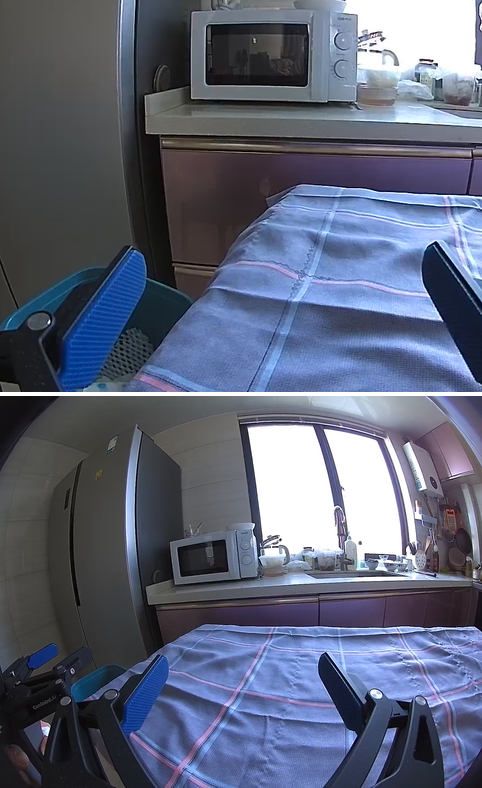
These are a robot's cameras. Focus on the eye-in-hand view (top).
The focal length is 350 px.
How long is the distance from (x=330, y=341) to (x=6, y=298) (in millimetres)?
1144

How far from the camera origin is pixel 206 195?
786 mm

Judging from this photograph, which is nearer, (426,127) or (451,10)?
(426,127)

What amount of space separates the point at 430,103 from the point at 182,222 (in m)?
0.95

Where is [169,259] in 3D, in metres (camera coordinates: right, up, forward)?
(-0.195, -0.175, 0.917)

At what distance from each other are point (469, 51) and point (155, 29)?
1287 mm

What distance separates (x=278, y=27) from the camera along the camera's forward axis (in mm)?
813

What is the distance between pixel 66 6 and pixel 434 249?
0.78 m

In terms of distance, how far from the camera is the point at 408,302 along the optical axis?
268mm

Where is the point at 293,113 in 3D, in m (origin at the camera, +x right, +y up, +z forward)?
(0.116, 0.184, 0.753)

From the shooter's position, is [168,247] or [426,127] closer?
[426,127]

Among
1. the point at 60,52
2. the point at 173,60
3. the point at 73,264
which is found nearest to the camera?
the point at 60,52

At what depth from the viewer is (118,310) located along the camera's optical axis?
3.80 inches

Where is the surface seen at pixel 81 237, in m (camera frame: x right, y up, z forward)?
(-0.390, -0.109, 0.776)

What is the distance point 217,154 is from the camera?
746 mm

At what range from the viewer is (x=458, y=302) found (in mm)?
80

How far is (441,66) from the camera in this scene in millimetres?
1101

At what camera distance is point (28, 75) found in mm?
650

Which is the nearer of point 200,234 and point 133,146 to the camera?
point 133,146

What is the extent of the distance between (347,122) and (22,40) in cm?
77.0

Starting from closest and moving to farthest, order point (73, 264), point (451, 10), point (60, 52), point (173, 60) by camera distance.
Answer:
point (60, 52) < point (73, 264) < point (173, 60) < point (451, 10)

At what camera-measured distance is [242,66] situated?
87.7 cm

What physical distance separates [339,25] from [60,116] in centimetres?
72.3
